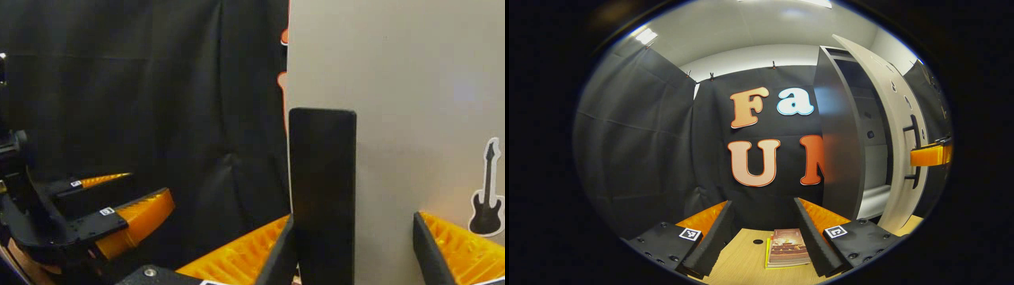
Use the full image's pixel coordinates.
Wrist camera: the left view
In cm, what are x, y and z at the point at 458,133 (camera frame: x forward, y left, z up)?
(11.5, -9.9, 0.1)

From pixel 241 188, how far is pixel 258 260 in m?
0.790

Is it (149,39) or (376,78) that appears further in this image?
(149,39)

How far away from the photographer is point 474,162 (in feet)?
0.368

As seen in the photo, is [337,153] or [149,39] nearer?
[337,153]

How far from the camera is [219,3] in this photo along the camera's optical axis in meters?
0.933

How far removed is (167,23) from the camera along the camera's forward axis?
3.296 feet

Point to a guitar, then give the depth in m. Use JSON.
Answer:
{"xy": [488, 188], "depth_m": 0.110}

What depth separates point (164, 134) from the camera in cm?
106.8

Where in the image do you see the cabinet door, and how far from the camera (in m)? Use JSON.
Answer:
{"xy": [497, 115], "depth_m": 0.101}

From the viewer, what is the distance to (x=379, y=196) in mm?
145

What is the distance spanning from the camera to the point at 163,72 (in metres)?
1.028

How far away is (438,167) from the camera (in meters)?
0.124

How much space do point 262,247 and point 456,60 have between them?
139 millimetres

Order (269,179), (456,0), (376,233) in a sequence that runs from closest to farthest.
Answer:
(456,0)
(376,233)
(269,179)

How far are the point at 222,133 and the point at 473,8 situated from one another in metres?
0.841

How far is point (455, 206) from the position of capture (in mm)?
122

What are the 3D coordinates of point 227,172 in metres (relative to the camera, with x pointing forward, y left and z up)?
(0.918, 0.083, -0.107)

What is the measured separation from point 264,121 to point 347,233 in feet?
2.277

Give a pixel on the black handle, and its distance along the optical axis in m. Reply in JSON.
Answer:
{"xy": [322, 209], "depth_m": 0.133}
